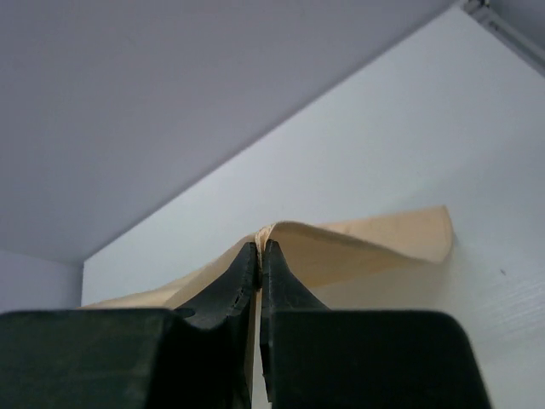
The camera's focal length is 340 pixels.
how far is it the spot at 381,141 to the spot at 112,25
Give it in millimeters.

468 mm

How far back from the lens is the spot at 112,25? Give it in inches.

20.2 in

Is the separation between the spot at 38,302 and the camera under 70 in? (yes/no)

yes

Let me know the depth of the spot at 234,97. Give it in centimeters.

67.3 cm

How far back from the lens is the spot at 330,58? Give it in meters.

0.657 m

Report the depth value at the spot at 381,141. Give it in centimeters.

57.6 cm

